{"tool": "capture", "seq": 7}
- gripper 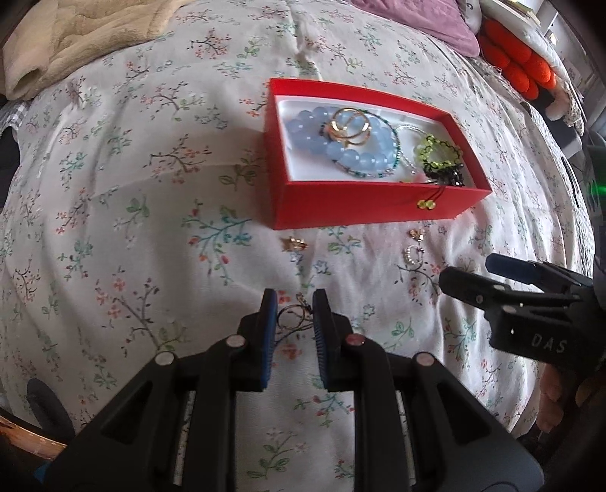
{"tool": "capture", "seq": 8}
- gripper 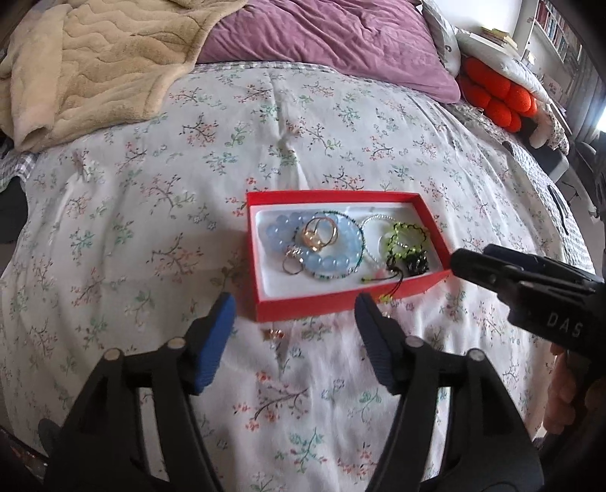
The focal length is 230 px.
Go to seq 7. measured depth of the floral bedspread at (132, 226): 5.6 inches
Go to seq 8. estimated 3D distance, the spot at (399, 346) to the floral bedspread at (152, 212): 9.9 inches
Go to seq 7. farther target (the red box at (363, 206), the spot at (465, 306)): the spot at (465, 306)
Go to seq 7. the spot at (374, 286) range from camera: 6.2 inches
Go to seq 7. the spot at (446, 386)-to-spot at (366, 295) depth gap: 4.1 inches
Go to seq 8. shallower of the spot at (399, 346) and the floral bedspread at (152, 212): the spot at (399, 346)
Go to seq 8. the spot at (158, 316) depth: 6.7 inches
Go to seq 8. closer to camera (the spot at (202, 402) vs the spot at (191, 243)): the spot at (202, 402)
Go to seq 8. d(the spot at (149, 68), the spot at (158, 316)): 19.4 inches
